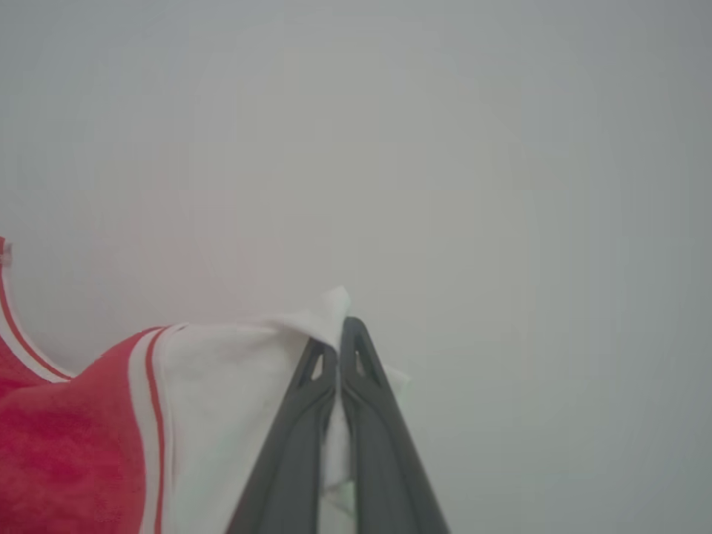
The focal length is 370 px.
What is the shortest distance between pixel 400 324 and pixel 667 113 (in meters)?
0.245

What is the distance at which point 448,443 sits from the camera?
0.867 feet

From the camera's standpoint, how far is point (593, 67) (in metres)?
0.277

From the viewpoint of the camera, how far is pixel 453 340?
0.856ft

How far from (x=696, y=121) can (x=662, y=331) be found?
0.152 meters

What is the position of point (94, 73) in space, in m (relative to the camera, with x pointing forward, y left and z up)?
(0.300, 0.228, 0.169)

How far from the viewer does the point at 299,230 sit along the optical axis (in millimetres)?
265

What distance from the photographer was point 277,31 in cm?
30.1

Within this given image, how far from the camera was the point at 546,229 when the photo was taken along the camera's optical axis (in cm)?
26.5

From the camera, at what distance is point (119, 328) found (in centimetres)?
28.4

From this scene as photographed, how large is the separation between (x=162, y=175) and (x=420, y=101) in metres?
0.213

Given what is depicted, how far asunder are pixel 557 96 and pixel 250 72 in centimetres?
24.0

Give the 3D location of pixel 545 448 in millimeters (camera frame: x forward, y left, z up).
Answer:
(260, -131, -126)

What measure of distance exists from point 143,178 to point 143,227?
4.3 cm

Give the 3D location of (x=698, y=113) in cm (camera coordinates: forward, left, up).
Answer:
(26.7, -24.4, 10.9)

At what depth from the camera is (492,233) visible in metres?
0.263

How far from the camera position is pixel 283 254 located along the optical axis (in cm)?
26.6
